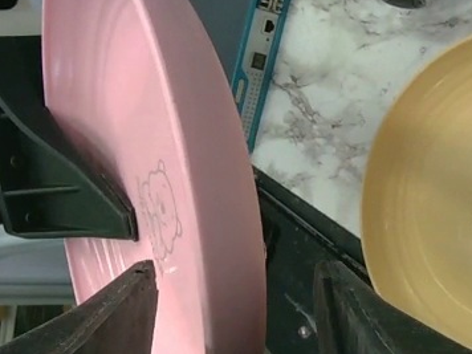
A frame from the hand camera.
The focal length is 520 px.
Prompt: If the pink dotted plate near column 138, row 93 were knocked straight sideways toward the farther of the photo's left and right edges, which edge would it head for, left or right?
Response: right

Prompt: To centre the pink dotted plate near column 138, row 93 in a zoomed-in view, which direction should the view window pan, left or right?
Response: left

